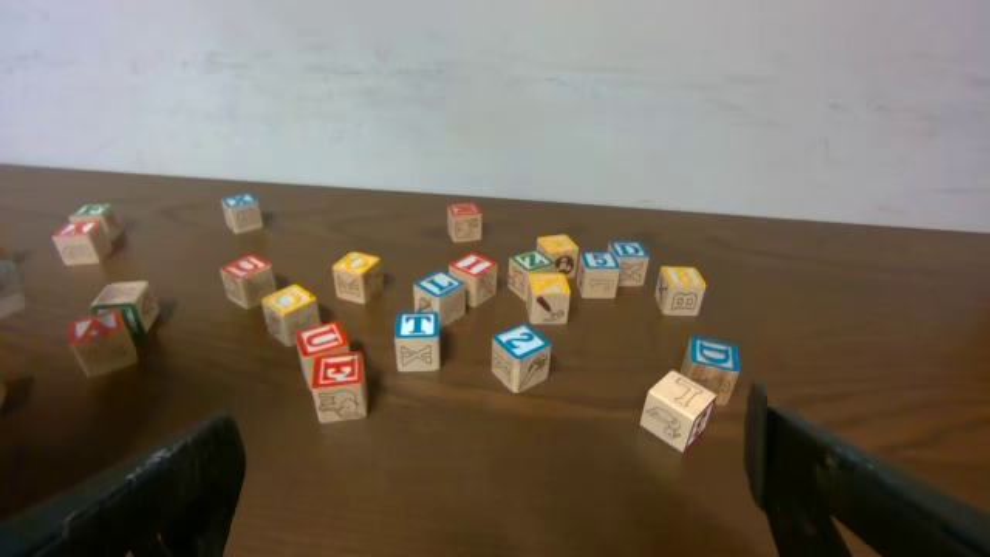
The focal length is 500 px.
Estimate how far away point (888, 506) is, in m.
0.065
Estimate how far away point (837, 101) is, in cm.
52.6
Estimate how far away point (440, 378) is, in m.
0.350
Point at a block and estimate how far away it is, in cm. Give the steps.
Position in the image: (678, 399)
Endpoints: (660, 437), (692, 383)
Size in the image = √((692 − 660)² + (437 − 383)²) = 63 px
Actual size ≈ 3.9 cm
Distance from the camera = focal length × actual size ÷ size in the image = 500 × 3.9 ÷ 63 = 31.0 cm
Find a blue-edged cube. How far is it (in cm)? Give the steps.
Position in the image: (709, 369)
Endpoints: (684, 360), (737, 378)
Size in the image = √((737 − 684)² + (378 − 360)²) = 56 px
Actual size ≈ 3.5 cm
Distance from the camera = focal length × actual size ÷ size in the image = 500 × 3.5 ÷ 56 = 31.2 cm
